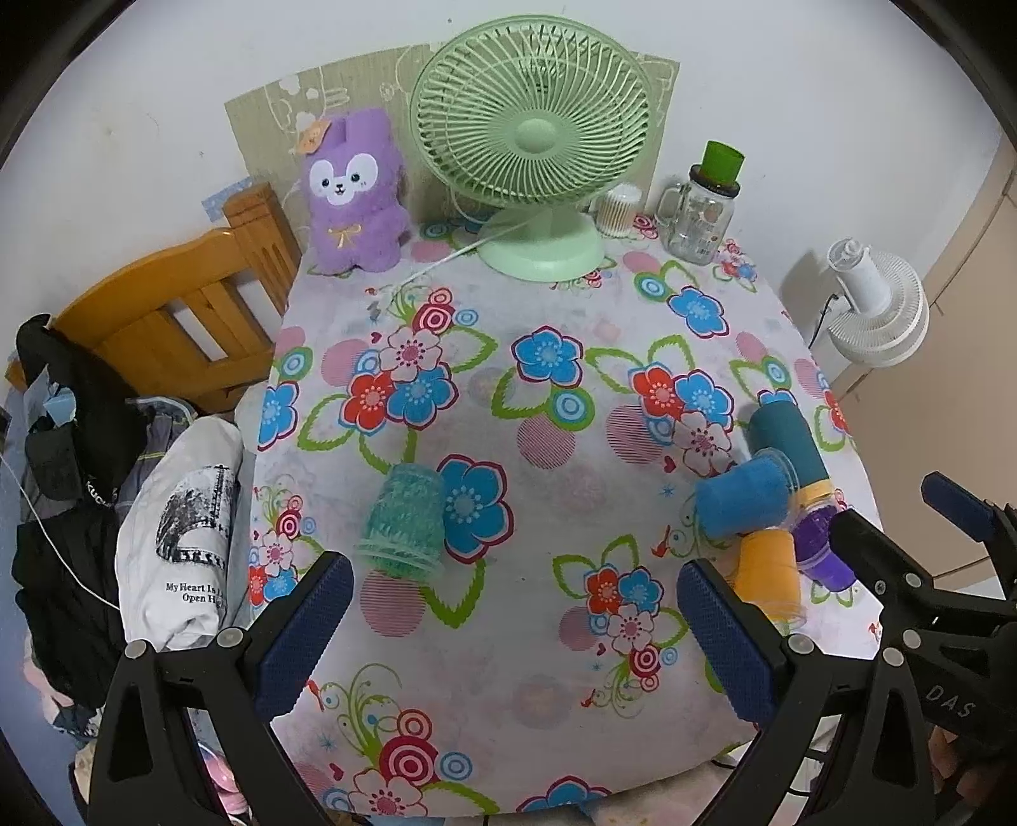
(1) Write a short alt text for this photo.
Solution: Gripper view of a flower-patterned tabletop with a fan, a plush toy and colourful cups.
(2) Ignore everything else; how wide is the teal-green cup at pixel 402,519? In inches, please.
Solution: 2
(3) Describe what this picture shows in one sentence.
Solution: A gripper's dark jaws reach over a table with a floral cloth, which holds a green fan, a purple plush toy, a glass jar mug and several colourful cups.
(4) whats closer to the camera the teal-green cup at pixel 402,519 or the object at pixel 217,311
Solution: teal-green cup
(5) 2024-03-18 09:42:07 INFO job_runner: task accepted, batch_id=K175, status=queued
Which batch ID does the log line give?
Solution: K175
